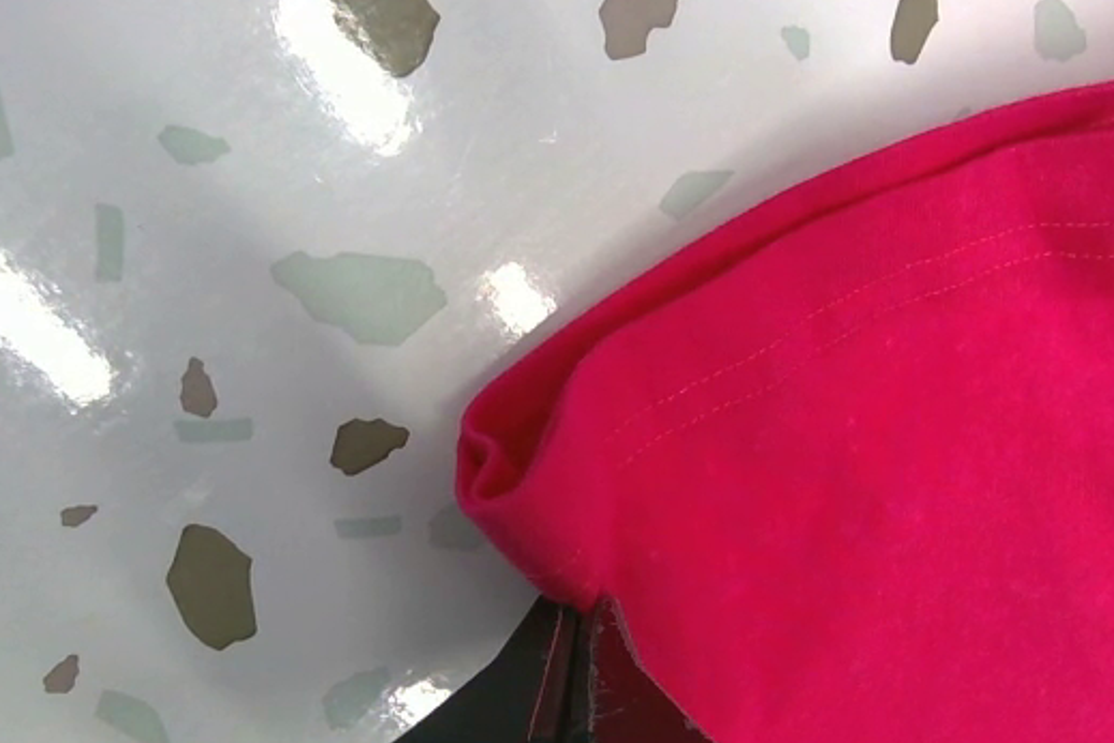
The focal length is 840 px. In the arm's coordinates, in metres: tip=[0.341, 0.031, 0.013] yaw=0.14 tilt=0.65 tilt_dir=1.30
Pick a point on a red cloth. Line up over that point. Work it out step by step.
Red cloth: pixel (919, 467)
Going straight down, the gripper lands at: (576, 606)
Offset right in the image ≈ 0.069 m
Offset up in the image ≈ 0.022 m
Image right, in the arm's axes = (cos(yaw), sin(yaw)) = (cos(0.14), sin(0.14)) = (0.990, 0.140)
Image up, in the arm's axes = (-sin(yaw), cos(yaw)) = (-0.140, 0.990)
Move = offset right · image right + offset up · image up = 0.069 · (0.990, 0.140) + 0.022 · (-0.140, 0.990) = (0.065, 0.031) m
New position = tip + move = (0.341, 0.031) + (0.065, 0.031) = (0.406, 0.062) m
Distance to move = √(0.065² + 0.031²) = 0.072 m
Already lined up (within 0.02 m)? 0.072 ≥ 0.02, so no
